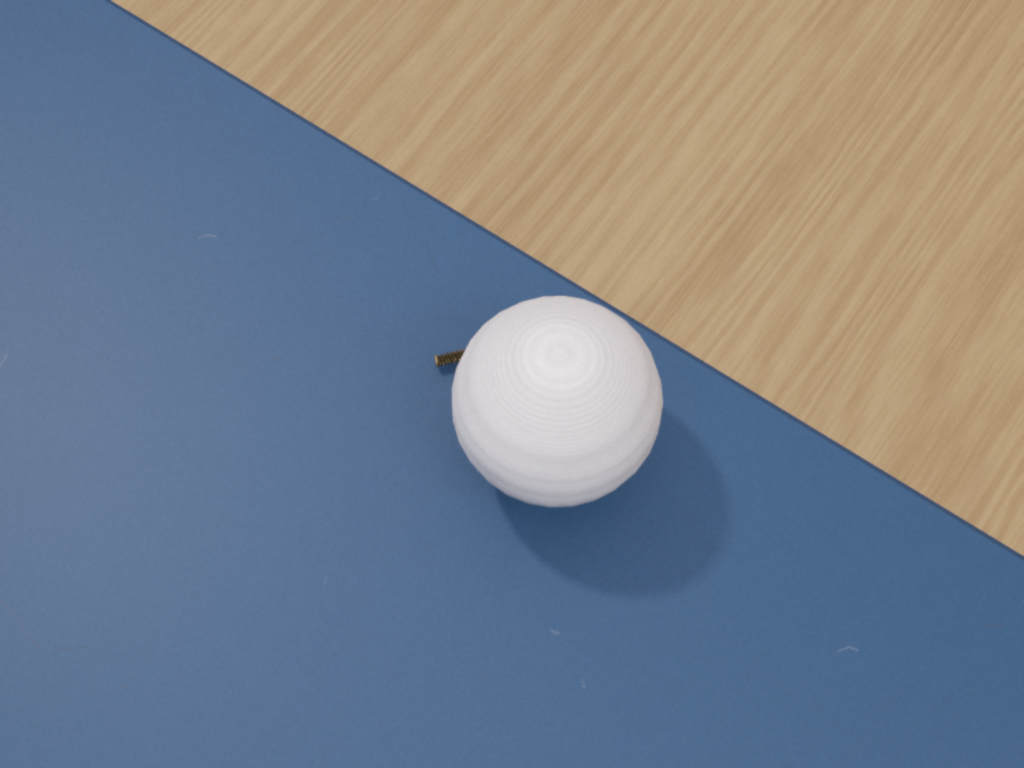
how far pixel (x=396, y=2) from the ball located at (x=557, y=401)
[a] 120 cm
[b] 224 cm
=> [a]
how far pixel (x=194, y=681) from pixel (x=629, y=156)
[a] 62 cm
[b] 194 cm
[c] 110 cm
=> [c]
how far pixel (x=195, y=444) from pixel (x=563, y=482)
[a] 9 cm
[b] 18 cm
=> [a]
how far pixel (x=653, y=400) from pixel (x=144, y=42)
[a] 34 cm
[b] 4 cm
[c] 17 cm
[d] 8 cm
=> [c]
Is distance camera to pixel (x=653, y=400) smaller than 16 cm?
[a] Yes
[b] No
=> [b]
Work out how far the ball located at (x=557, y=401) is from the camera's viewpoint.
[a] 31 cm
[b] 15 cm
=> [a]
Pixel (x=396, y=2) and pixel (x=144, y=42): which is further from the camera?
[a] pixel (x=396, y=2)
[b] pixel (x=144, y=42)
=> [a]
